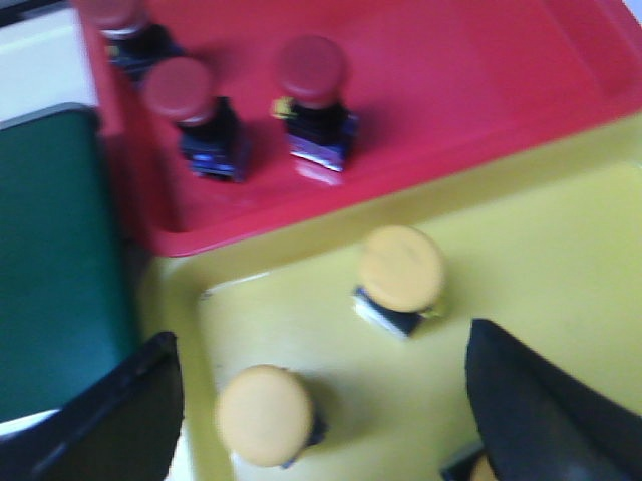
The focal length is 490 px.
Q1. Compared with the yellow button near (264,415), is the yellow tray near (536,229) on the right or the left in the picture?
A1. right

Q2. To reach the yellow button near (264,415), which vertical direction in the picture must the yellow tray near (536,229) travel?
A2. down

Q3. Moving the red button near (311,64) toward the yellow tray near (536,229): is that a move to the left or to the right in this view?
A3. right

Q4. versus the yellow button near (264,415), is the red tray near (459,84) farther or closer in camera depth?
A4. farther

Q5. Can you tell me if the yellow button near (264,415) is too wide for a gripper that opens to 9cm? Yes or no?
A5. no

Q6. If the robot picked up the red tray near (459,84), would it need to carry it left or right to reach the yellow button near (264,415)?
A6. left

